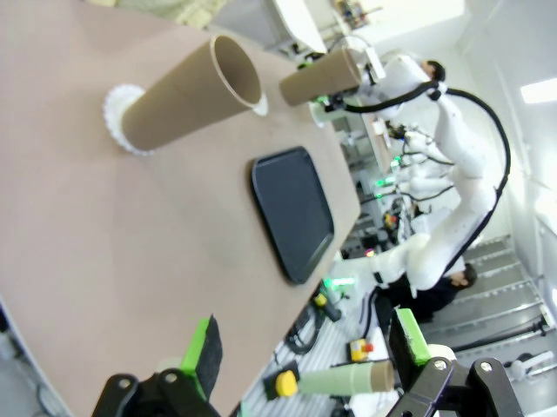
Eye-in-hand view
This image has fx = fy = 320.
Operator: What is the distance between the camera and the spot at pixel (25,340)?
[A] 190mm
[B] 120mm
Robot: [A] 190mm
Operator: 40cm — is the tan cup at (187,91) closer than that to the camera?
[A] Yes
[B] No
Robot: [A] Yes
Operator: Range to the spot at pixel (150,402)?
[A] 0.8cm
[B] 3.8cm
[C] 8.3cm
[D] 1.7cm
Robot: [C] 8.3cm
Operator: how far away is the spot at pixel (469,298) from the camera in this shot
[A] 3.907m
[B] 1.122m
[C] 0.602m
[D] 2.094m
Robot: [A] 3.907m
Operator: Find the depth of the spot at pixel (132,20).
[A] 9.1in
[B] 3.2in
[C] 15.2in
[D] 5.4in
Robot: [C] 15.2in
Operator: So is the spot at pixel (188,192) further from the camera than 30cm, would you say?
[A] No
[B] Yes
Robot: [B] Yes
